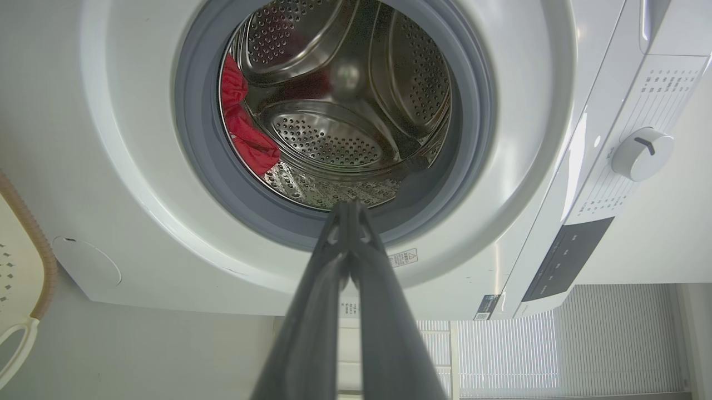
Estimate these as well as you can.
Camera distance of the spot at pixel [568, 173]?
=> about 30.2 centimetres
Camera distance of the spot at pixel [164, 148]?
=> about 32.3 centimetres
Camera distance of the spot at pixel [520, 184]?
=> about 32.1 centimetres
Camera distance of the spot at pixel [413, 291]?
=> about 41.1 centimetres
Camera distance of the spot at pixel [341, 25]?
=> about 57.2 centimetres
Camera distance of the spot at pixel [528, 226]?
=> about 34.2 centimetres
